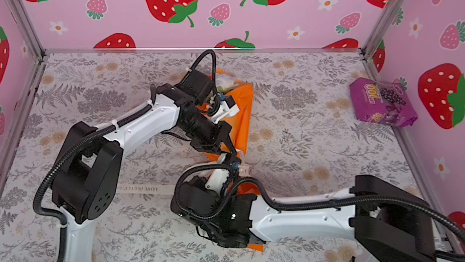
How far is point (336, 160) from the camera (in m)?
0.97
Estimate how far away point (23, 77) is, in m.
1.21
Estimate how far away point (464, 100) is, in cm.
83.8
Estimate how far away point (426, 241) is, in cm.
46.0
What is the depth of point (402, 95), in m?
1.06
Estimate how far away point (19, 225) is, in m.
0.86
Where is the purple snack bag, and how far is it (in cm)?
(381, 102), 102.1 cm
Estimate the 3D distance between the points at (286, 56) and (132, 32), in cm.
55.5
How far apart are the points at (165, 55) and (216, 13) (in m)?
0.23
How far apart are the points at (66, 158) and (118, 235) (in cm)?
40.3
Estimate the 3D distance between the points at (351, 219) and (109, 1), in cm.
93.1
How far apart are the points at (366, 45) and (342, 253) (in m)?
0.76
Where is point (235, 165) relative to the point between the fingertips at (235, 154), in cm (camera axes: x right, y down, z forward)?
-1.5, 0.2, -10.4
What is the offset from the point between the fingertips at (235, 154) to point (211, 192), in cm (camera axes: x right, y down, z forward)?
-6.6, 5.6, -11.5
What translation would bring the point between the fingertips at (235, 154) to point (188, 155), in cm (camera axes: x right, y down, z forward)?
-11.3, 2.9, 13.2
